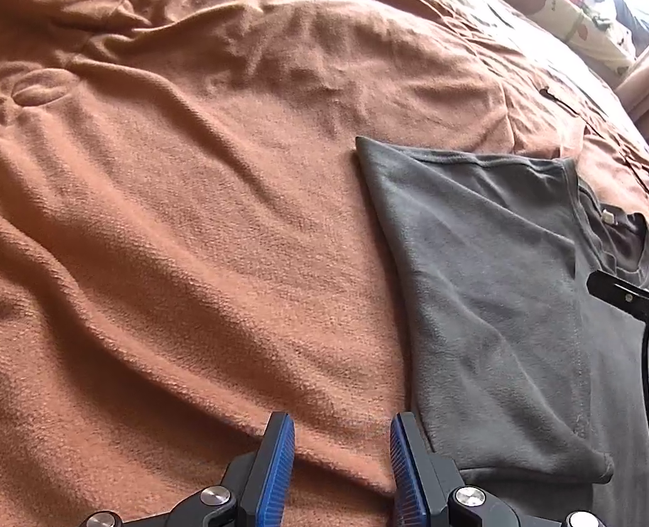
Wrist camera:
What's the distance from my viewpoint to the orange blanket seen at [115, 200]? That's 0.168 m.
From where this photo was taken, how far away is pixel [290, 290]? Roughly 0.182 m from the viewpoint.
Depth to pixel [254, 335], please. I'd say 0.155 m.
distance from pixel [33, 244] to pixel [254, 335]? Straight line: 0.109 m.
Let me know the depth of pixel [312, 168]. The depth is 0.237 m.
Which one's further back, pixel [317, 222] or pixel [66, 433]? I'd go with pixel [317, 222].
